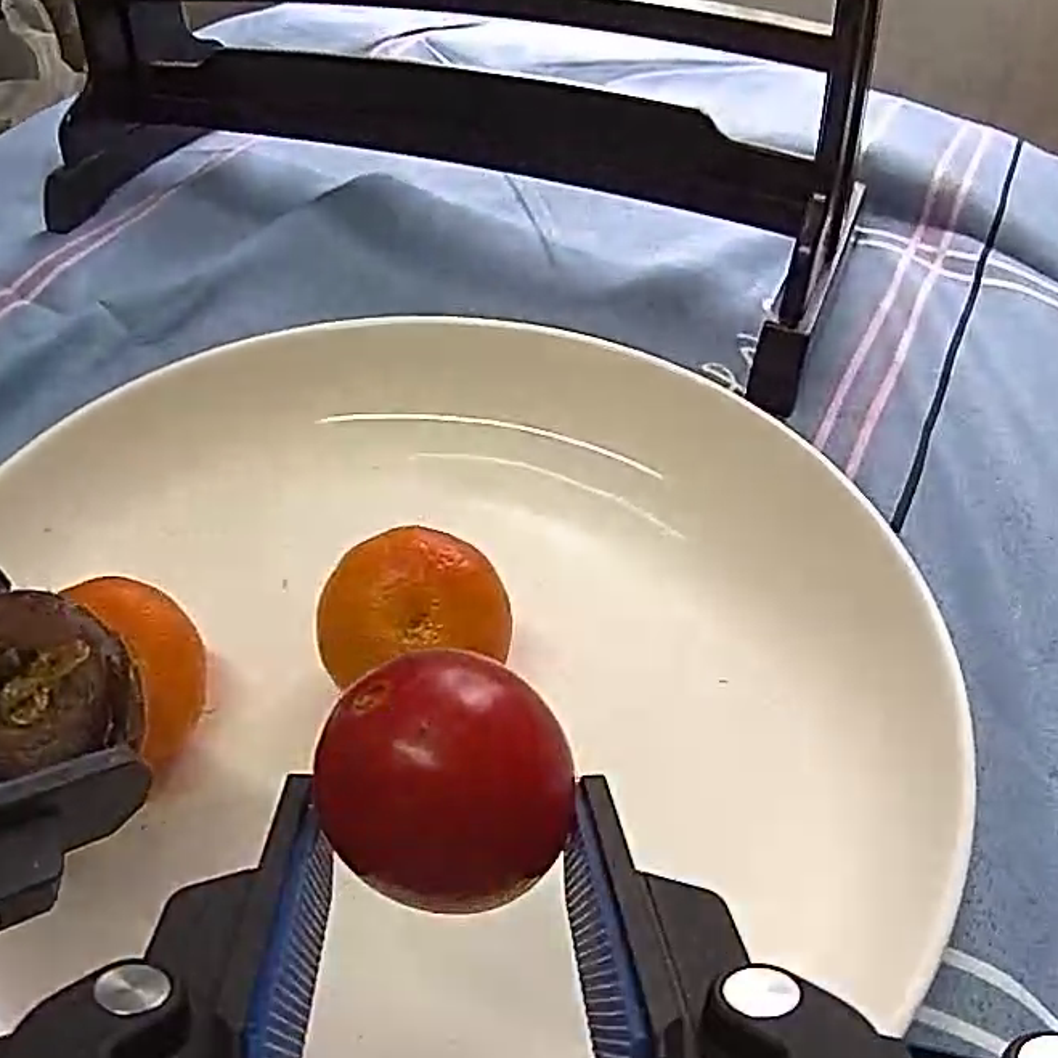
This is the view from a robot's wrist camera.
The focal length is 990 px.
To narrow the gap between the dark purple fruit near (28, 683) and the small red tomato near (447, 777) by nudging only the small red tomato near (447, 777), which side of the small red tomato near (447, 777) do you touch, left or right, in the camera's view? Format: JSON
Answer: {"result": "right"}
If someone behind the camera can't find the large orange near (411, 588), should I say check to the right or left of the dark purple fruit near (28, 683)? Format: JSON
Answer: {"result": "right"}
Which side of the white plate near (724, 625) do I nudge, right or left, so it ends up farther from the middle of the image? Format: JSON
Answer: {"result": "left"}
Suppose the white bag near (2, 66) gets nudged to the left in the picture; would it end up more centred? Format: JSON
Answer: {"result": "no"}
